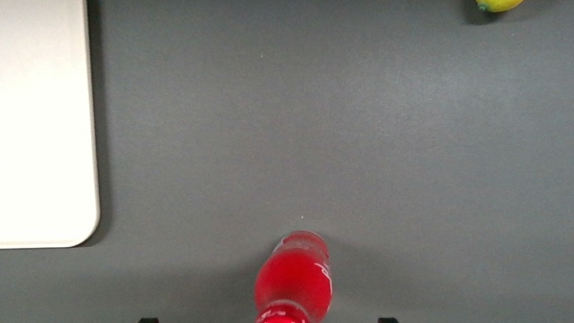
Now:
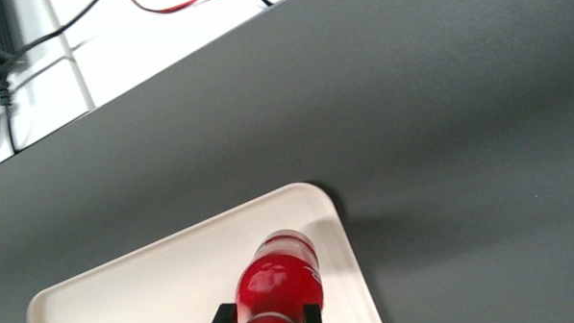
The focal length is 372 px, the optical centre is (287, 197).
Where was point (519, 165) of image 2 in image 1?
[253, 21]
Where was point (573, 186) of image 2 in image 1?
[288, 54]
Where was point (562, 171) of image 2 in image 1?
[284, 38]
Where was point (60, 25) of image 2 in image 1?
out of view
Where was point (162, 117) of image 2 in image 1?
out of view
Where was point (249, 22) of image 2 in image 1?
out of view
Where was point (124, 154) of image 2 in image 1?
out of view
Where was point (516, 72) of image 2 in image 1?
out of view
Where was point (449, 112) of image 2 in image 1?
out of view
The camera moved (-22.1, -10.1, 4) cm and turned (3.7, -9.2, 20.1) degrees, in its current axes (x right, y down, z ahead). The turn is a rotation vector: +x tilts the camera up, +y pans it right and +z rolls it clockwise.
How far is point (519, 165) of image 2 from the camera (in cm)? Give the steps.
Match in image 1: (253, 21)
Lens distortion: small
With the camera's turn undone = (253, 21) rotated by (-3.7, 9.2, -20.1) degrees = (260, 62)
Disparity in x = 260 - 519 = -259 px
Pixels from centre = 260 - 287 = -27 px
Depth = (focal length * move right - pixels from centre * move ahead) / disparity = (372 * (-22.1) - (-27) * 4) / (-259) = (-8221.2 - (-108)) / (-259) = -8113.2 / (-259) = 31.3 cm
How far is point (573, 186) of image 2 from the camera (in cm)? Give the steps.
Match in image 1: (288, 54)
Lens distortion: small
With the camera's turn undone = (288, 54) rotated by (-3.7, 9.2, -20.1) degrees = (302, 78)
Disparity in x = 302 - 573 = -271 px
Pixels from centre = 302 - 287 = 15 px
Depth = (focal length * move right - pixels from centre * move ahead) / disparity = (372 * (-22.1) - 15 * 4) / (-271) = (-8221.2 - 60) / (-271) = -8281.2 / (-271) = 30.6 cm
